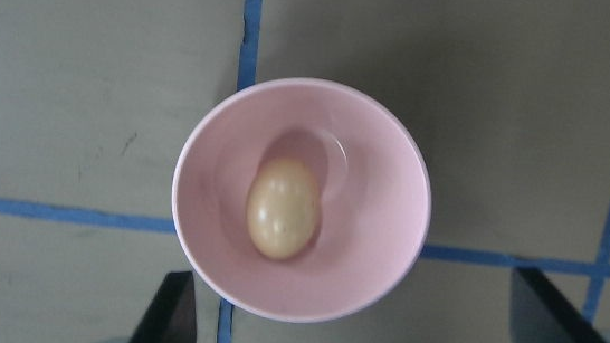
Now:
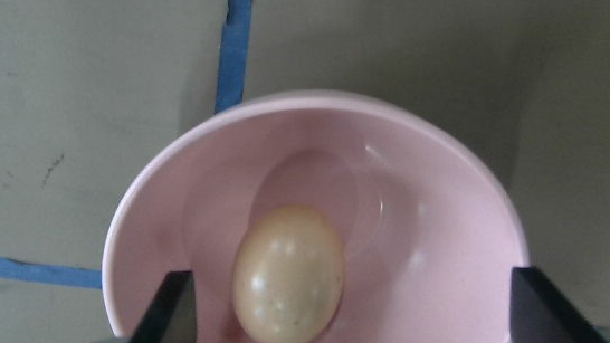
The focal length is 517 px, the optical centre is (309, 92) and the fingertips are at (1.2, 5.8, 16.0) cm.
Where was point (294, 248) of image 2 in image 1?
[285, 187]
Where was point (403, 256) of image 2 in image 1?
[361, 198]
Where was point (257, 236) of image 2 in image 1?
[262, 181]
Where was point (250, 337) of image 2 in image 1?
[259, 252]
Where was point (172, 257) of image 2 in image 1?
[209, 198]
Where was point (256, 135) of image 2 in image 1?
[262, 112]
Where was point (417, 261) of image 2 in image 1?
[369, 200]
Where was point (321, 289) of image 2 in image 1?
[303, 216]
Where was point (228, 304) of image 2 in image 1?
[243, 234]
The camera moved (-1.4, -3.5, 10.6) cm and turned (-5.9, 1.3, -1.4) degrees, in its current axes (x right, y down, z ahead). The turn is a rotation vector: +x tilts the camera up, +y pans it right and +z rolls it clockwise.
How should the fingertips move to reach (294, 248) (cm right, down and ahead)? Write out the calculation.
Same point in image 1: (285, 187)
Lens distortion: small
With the camera's turn undone = (285, 187) rotated by (5.9, -1.3, 1.4) degrees = (272, 132)
Shift in y = 132 - 248 = -116 px
Pixels from centre = 132 - 92 = 40 px
Depth = (focal length * move down - pixels from centre * move ahead) / shift = (517 * (-3.5) - 40 * 10.6) / (-116) = (-1809.5 - 424) / (-116) = -2233.5 / (-116) = 19.3 cm
Right of the camera = (x - centre x) * depth / focal length = (294 - 309) * 19.3 / 517 = -0.6 cm
Down from the camera = (y - centre y) * depth / focal length = (248 - 92) * 19.3 / 517 = 5.8 cm
Offset = (right, down, depth) - fingertips = (-0.6, 5.8, 19.3) - (1.2, 5.8, 16.0) = (-1.8, 0.0, 3.3) cm
Would closing now pinch that exact spot? no
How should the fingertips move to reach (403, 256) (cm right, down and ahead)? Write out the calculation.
Same point in image 1: (361, 198)
Lens distortion: small
With the camera's turn undone = (361, 198) rotated by (5.9, -1.3, 1.4) degrees = (347, 144)
Shift in y = 144 - 256 = -112 px
Pixels from centre = 144 - 92 = 52 px
Depth = (focal length * move down - pixels from centre * move ahead) / shift = (517 * (-3.5) - 52 * 10.6) / (-112) = (-1809.5 - 551.2) / (-112) = -2360.7 / (-112) = 21.1 cm
Right of the camera = (x - centre x) * depth / focal length = (403 - 309) * 21.1 / 517 = 3.8 cm
Down from the camera = (y - centre y) * depth / focal length = (256 - 92) * 21.1 / 517 = 6.7 cm
Offset = (right, down, depth) - fingertips = (3.8, 6.7, 21.1) - (1.2, 5.8, 16.0) = (2.6, 0.9, 5.1) cm
Would closing now pinch that exact spot? no
